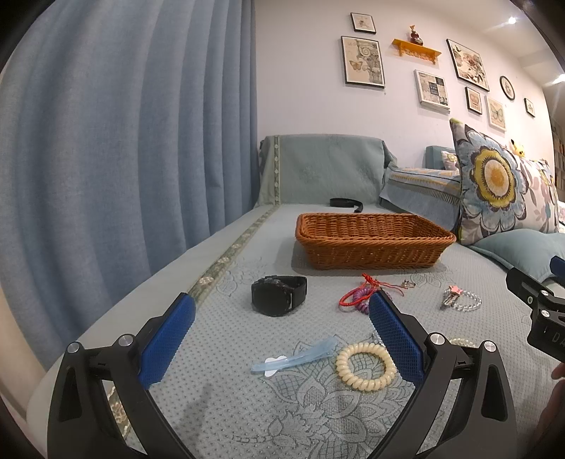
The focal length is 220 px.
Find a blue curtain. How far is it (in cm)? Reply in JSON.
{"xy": [124, 159], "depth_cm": 35.9}
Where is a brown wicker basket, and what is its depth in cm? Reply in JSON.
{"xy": [371, 243], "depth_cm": 30.0}
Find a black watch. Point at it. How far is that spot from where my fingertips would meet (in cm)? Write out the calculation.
Where the fingertips would meet: pixel (282, 290), depth: about 13.1 cm
Black watch: pixel (279, 294), depth: about 23.7 cm
Ahead = object depth - fingertip depth = 23.7 - 13.1 = 10.6 cm
Right of the fingertips: about -0.3 cm
Down from the fingertips: about 3.4 cm
Distance = sqrt(ahead^2 + right^2 + down^2) = sqrt(10.6^2 + (-0.3)^2 + 3.4^2) = 11.1 cm
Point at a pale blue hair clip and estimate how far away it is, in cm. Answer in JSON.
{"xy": [295, 358], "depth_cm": 17.4}
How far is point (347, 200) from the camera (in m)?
1.20
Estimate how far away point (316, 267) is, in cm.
35.7
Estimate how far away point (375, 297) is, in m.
0.10
